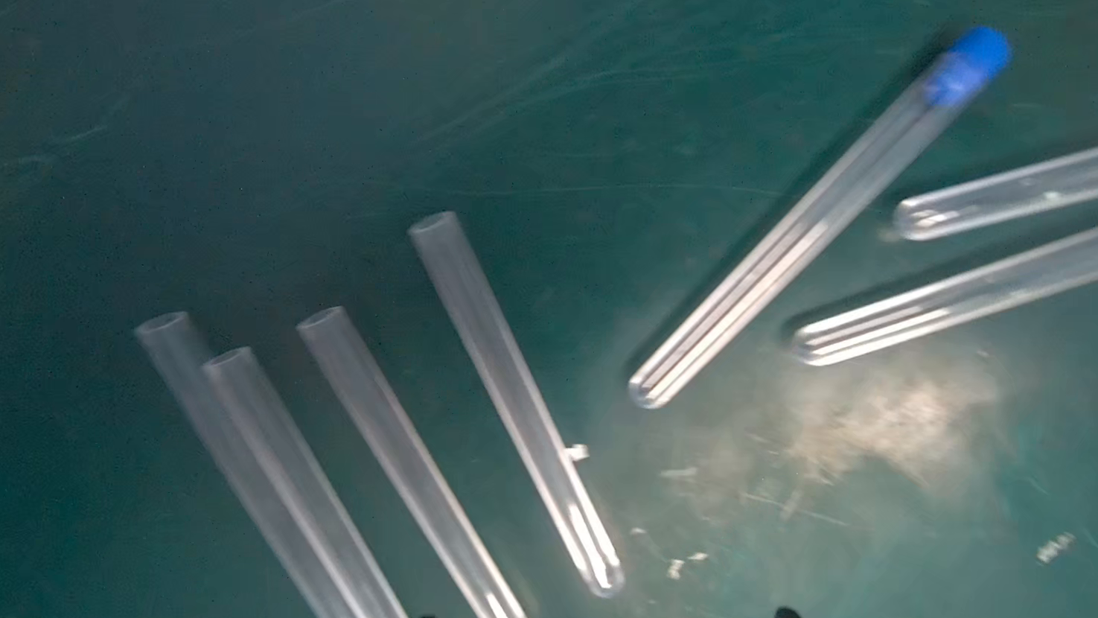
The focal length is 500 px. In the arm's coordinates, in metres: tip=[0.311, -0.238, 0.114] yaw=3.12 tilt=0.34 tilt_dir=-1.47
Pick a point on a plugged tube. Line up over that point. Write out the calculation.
Plugged tube: pixel (811, 218)
Spot straight below the gripper: (618, 425)
Gap right in the image ≈ 0.069 m
Gap up in the image ≈ 0.074 m
Image right, in the arm's axes = (cos(yaw), sin(yaw)) = (cos(3.12), sin(3.12)) = (-1.000, 0.022)
Image up, in the arm's axes = (-sin(yaw), cos(yaw)) = (-0.022, -1.000)
Move = gap right * image right + gap up * image up = 0.069 * (-1.000, 0.022) + 0.074 * (-0.022, -1.000) = (-0.071, -0.072) m
Goal = tip + move = (0.311, -0.238) + (-0.071, -0.072) = (0.240, -0.310) m
Distance to move = sqrt((-0.071)^2 + (-0.072)^2) = 0.101 m
Lined up to begin with (within 0.02 m)? 0.101 >= 0.02, so no
